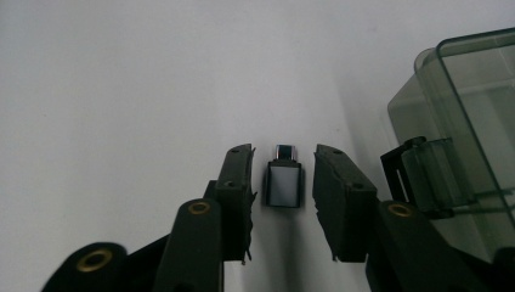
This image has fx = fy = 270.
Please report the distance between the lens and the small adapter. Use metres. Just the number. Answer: 0.110
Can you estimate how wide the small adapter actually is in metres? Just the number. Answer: 0.014
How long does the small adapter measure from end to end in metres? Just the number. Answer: 0.026
